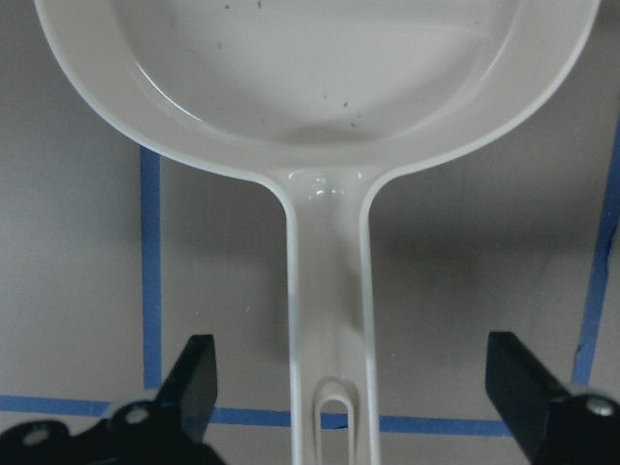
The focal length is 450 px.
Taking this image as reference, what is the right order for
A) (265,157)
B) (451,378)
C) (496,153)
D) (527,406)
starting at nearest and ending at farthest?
(527,406) < (265,157) < (496,153) < (451,378)

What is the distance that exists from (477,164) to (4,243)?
24.9cm

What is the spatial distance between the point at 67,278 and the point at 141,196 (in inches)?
2.41

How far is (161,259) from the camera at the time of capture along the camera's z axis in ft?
0.784

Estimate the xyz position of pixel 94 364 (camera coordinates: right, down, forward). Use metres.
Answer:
(-0.123, 0.073, 0.249)

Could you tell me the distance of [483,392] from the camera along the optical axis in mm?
253

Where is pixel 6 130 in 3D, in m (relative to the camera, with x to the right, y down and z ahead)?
(-0.157, -0.051, 0.226)

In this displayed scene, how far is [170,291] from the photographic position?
24.2cm

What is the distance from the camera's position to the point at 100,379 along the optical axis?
0.251 m

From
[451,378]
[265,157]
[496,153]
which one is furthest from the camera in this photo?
[451,378]

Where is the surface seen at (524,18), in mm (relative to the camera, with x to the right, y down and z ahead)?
(96, -99, 210)

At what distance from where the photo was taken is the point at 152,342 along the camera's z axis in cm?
24.7

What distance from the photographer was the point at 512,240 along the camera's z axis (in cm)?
23.7

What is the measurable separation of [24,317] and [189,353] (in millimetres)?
170

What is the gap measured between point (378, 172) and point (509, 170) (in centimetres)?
9.0

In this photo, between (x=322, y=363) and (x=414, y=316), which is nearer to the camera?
(x=322, y=363)

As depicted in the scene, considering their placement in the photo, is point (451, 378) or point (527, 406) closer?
point (527, 406)

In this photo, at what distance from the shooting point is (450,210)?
23.4 cm

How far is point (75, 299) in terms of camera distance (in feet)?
0.796

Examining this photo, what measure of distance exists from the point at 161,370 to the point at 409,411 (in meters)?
0.140

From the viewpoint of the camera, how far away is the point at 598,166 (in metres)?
0.230

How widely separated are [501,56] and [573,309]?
0.138 meters

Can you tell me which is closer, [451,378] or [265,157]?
[265,157]
